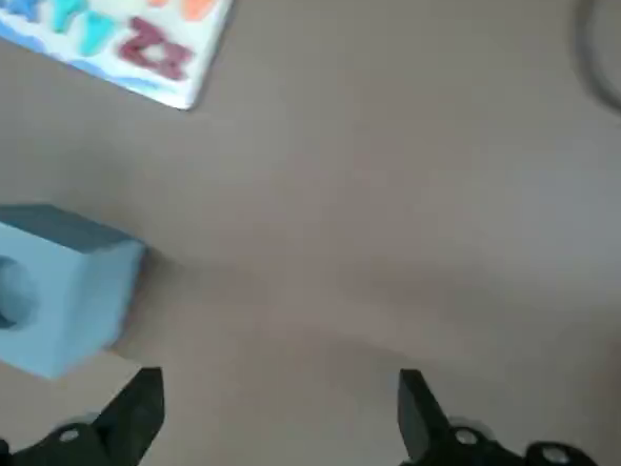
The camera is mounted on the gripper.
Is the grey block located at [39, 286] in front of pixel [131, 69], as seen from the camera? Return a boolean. true
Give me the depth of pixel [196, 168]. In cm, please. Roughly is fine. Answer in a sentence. Relative to the camera, pixel [196, 168] sits at a depth of 32 cm.
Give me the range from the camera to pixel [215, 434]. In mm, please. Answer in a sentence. Pixel [215, 434] sits 340 mm from the camera.
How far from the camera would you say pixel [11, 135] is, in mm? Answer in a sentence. In this image, the depth of pixel [11, 135] is roughly 329 mm.
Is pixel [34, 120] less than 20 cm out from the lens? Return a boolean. false
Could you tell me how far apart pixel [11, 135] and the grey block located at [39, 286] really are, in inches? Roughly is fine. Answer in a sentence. Between pixel [11, 135] and the grey block located at [39, 286], the distance is 6 in.
